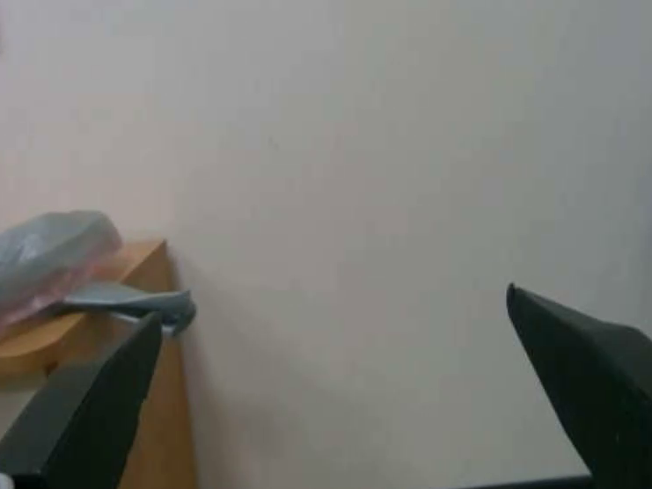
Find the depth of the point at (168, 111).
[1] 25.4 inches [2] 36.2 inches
[1] 25.4 inches
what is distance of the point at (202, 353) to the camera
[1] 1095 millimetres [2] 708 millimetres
[2] 708 millimetres
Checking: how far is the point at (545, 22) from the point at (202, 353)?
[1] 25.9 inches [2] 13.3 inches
[1] 25.9 inches
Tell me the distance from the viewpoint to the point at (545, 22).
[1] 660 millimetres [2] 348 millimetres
[1] 660 millimetres
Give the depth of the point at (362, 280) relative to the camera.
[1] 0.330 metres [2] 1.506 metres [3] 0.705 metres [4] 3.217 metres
[3] 0.705 metres
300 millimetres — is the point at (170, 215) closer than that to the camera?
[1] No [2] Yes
[1] No
